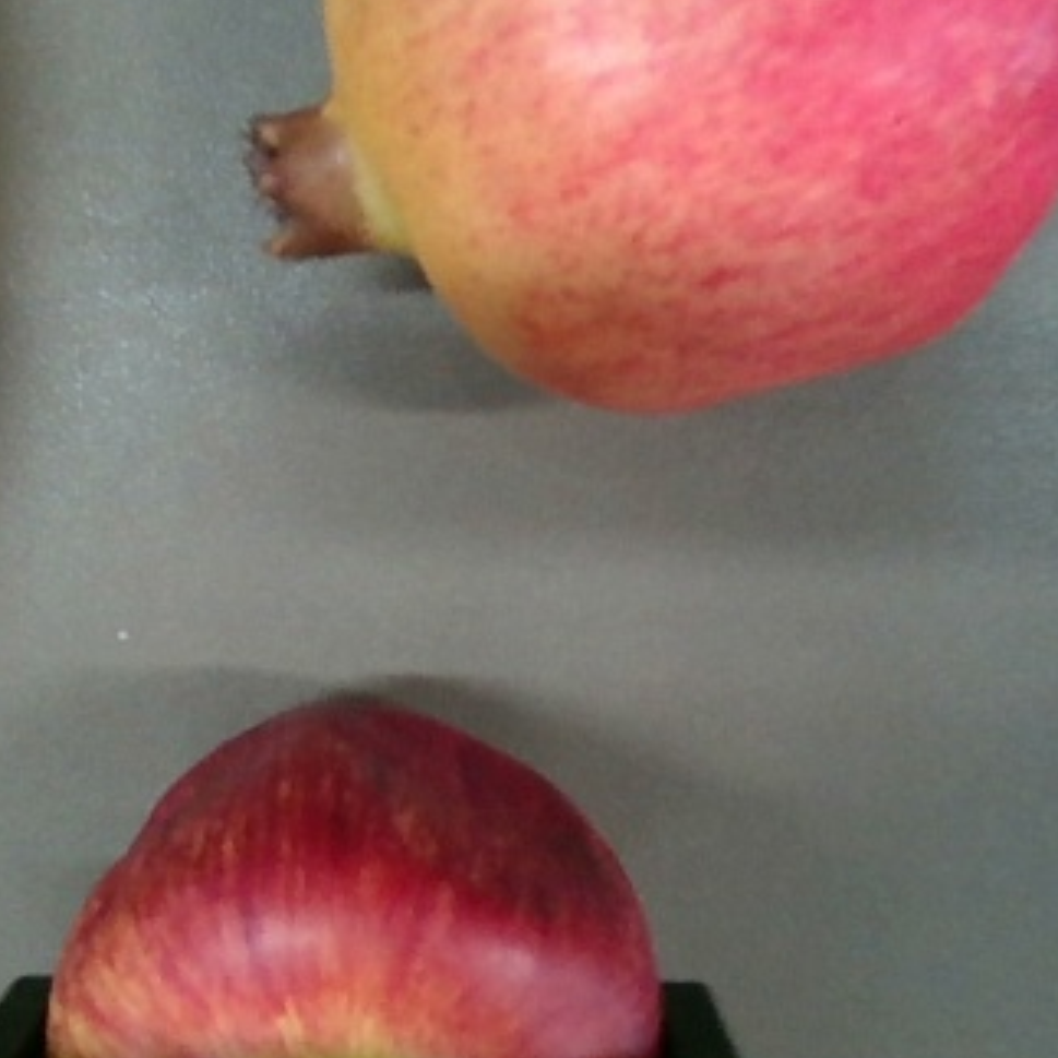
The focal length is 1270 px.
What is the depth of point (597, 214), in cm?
10.9
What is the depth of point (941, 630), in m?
0.178
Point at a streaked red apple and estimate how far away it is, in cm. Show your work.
Pixel: (358, 990)
Opposite edges: (47, 1035), (656, 1035)
Size in pixels = 656 - 47 = 609 px
Actual size ≈ 6.5 cm
Distance from the camera = focal length * actual size / size in pixels = 1270 * 6.5 / 609 = 13.6 cm
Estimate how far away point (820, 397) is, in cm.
17.4
